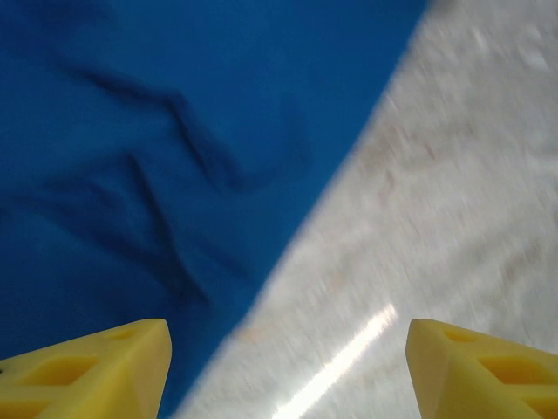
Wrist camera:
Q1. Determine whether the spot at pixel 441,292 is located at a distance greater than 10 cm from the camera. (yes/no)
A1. Yes

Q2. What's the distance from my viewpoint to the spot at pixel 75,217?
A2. About 15.8 cm

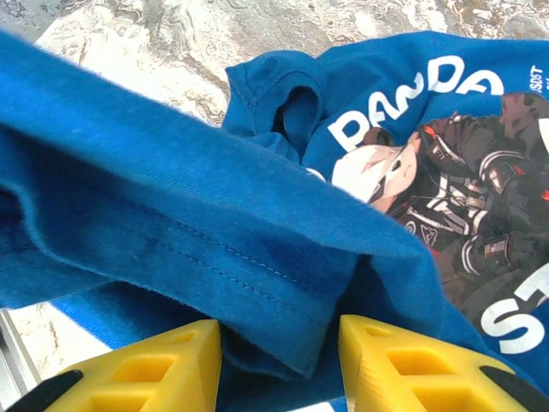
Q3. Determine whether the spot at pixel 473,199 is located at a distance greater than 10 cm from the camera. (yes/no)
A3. Yes

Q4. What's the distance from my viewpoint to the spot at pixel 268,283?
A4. About 8.4 cm

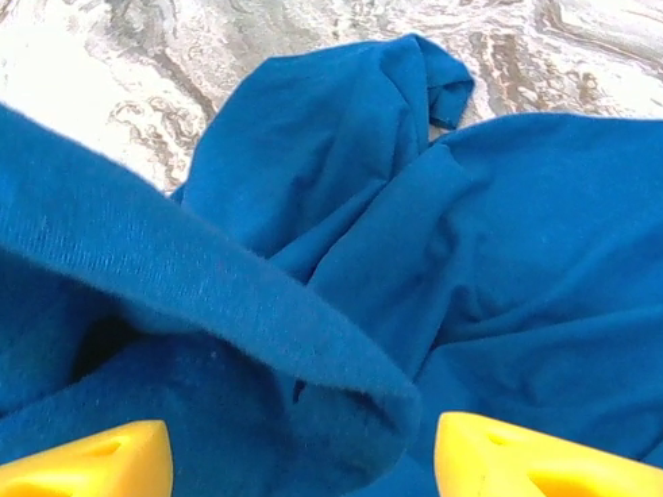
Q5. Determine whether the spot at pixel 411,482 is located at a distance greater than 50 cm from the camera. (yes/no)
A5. No

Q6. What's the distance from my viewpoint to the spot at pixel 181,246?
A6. About 8.7 cm

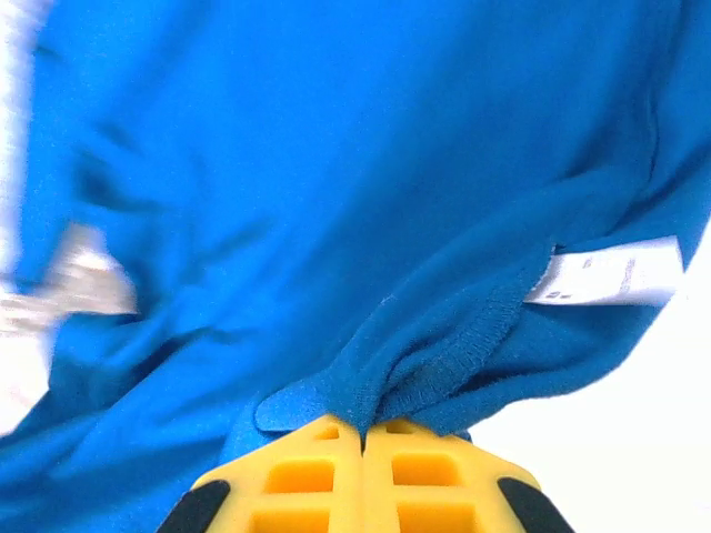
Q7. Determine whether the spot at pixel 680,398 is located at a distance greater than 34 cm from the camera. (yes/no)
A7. No

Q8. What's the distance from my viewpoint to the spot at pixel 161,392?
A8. About 25.1 cm

